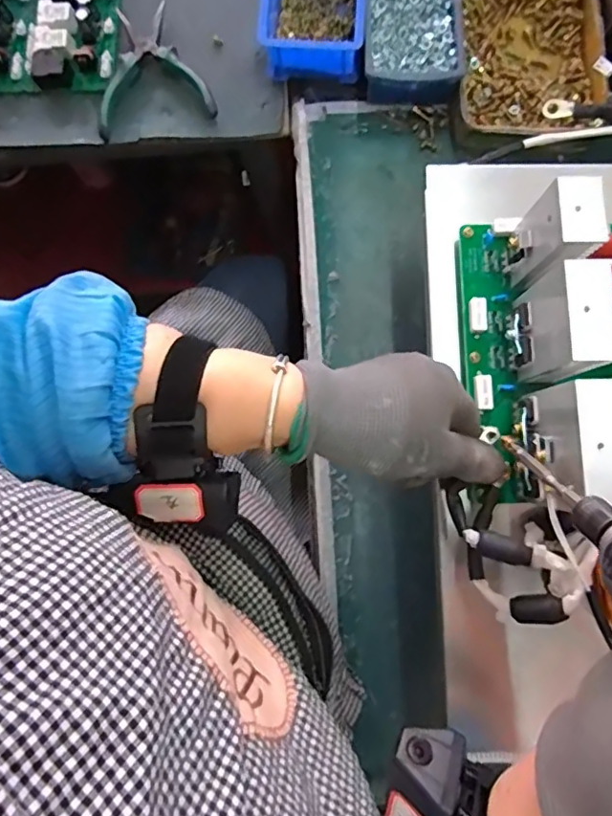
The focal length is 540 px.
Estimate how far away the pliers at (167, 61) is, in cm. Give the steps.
Opposite edges: (164, 0), (104, 142)
Physical size across the line of sight ~ 15.4 cm
Size in pixels = sqrt((164 - 104)**2 + (142 - 0)**2) = 154 px
Distance = focal length * physical size / size in pixels = 540 * 15.4 / 154 = 54.0 cm
